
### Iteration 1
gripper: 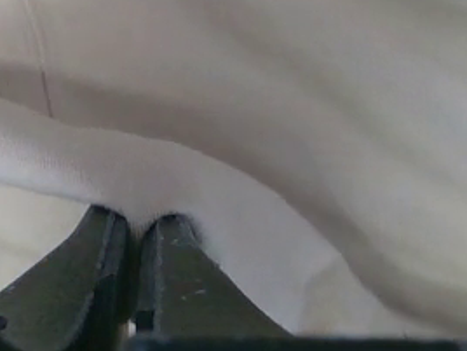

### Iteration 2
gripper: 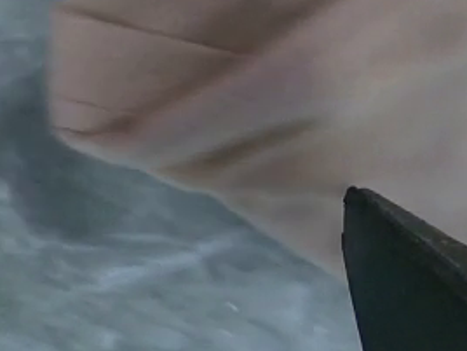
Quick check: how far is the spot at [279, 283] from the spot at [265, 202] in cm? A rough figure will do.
Best guess: 3 centimetres.
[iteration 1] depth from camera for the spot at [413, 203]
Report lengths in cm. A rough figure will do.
It's about 27 centimetres away.
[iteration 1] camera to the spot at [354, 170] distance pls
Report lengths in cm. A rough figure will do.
26 centimetres, roughly.
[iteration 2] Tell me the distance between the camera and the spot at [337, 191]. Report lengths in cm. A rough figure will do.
Close to 17 centimetres.
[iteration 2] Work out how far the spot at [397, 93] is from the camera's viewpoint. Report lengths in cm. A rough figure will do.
I'd say 16 centimetres.
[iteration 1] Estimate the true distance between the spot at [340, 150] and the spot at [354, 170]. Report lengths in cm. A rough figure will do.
1 centimetre
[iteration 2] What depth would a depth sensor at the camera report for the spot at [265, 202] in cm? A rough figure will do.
The depth is 17 centimetres.
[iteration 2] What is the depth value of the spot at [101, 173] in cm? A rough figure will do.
17 centimetres.
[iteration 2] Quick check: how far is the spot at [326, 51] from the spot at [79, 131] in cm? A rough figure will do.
Around 6 centimetres, point to point.
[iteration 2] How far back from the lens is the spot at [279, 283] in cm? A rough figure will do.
I'd say 19 centimetres.
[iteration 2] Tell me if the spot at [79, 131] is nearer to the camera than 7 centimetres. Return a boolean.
false
